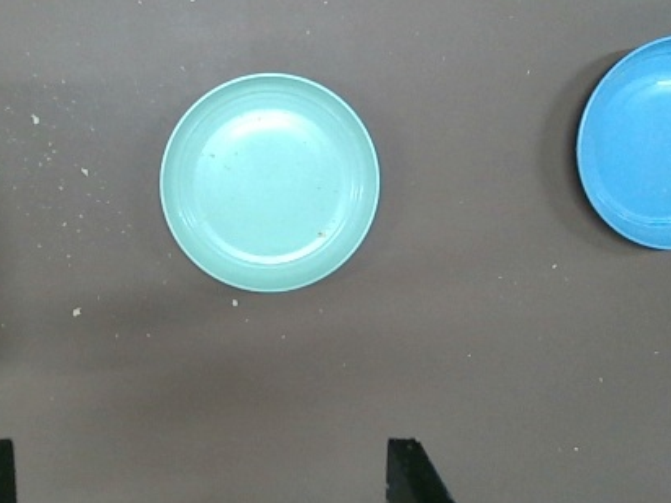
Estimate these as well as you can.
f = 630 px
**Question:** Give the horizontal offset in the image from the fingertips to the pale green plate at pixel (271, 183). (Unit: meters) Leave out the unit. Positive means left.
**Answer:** -0.036

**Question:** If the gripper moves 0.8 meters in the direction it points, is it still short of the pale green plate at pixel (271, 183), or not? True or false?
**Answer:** false

